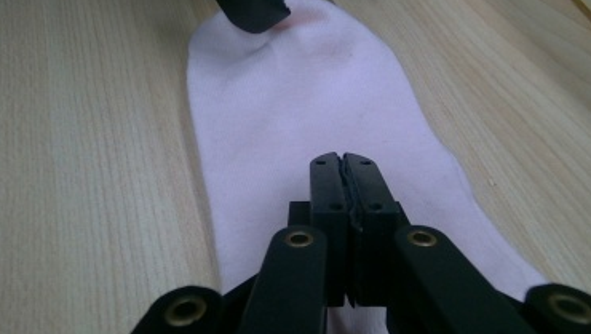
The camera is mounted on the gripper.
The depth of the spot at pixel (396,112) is 11.9 centimetres.
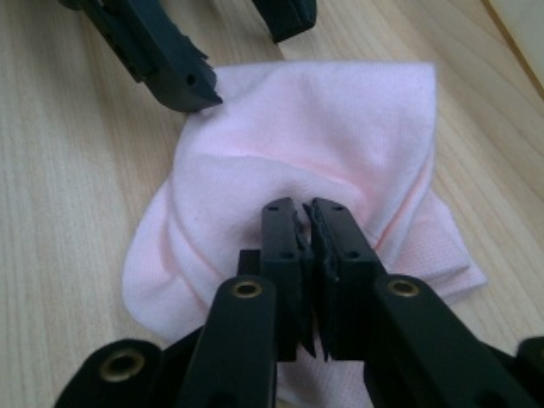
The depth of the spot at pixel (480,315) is 11.6 centimetres.
